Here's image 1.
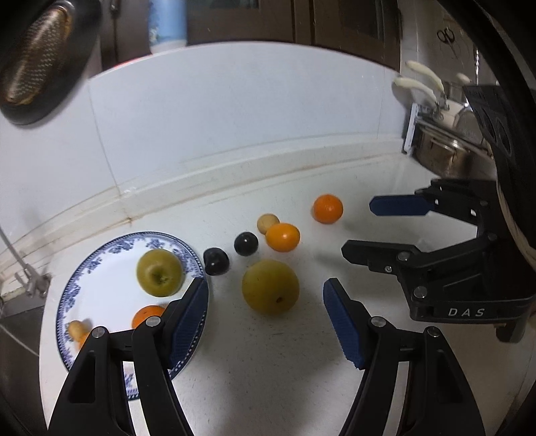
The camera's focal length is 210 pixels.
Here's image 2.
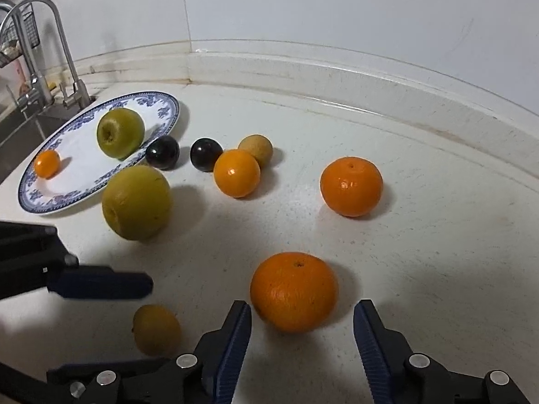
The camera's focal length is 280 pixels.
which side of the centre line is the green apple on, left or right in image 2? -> left
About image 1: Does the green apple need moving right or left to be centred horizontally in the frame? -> right
